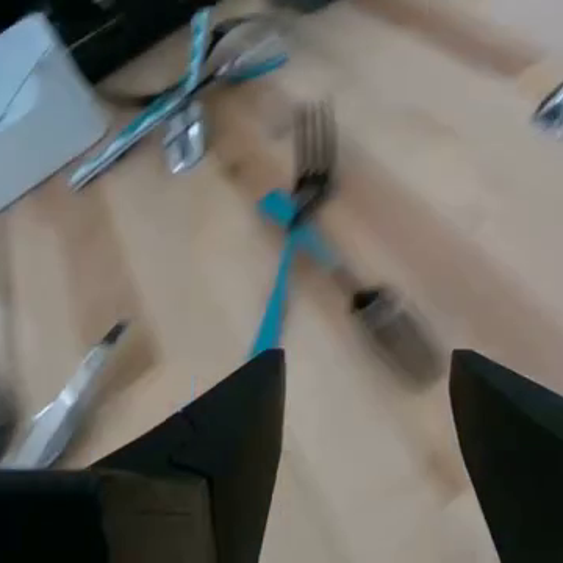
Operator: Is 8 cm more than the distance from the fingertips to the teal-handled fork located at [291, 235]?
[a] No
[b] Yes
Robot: [a]
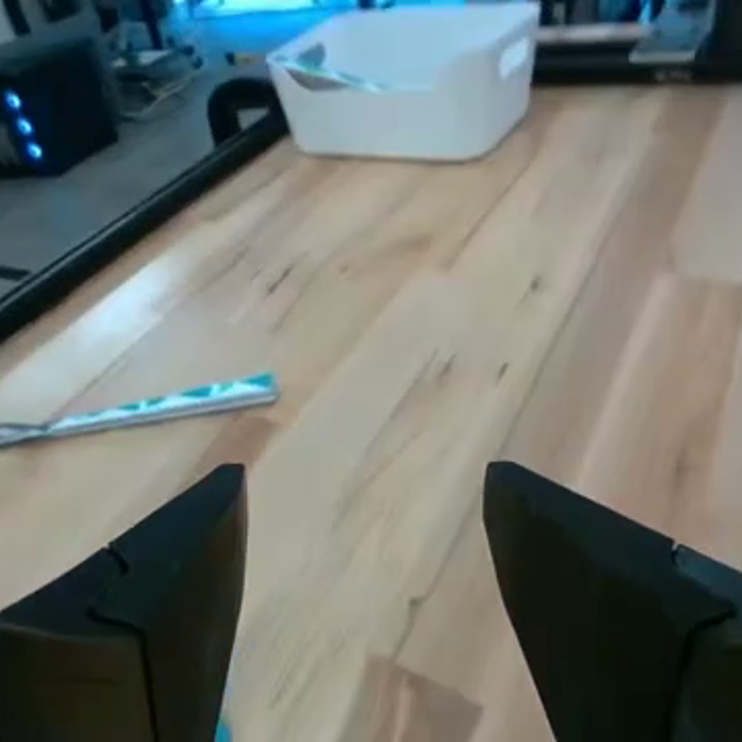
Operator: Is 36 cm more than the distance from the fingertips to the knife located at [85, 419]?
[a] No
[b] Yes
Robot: [b]
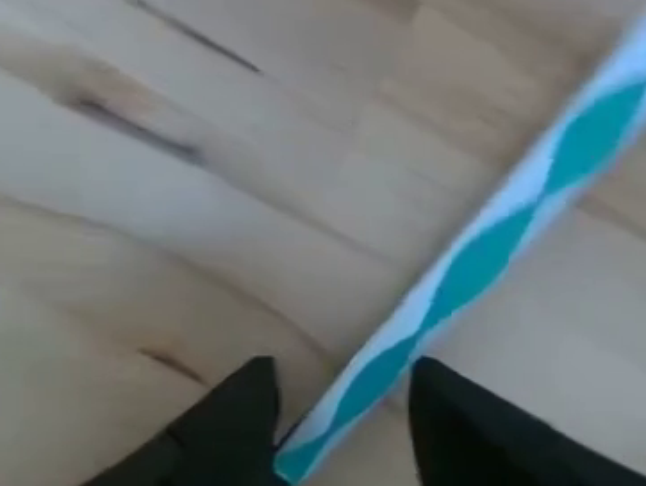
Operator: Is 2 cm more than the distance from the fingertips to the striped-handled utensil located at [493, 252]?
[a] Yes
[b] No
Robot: [b]
